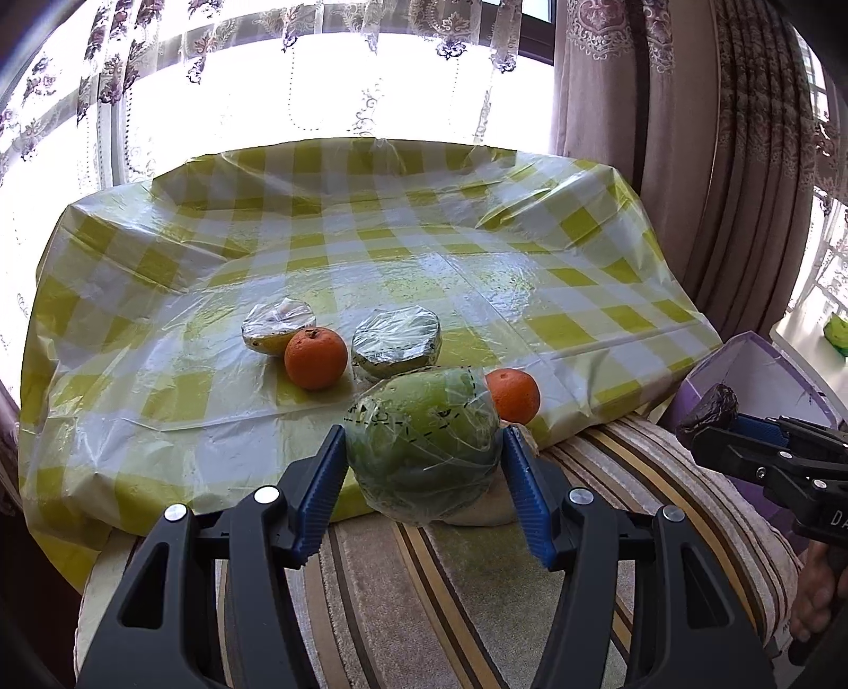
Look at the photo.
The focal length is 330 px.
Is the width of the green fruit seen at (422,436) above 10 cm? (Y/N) N
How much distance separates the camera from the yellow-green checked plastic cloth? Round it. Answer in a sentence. Judging by eye, the yellow-green checked plastic cloth is 44 cm from the camera.
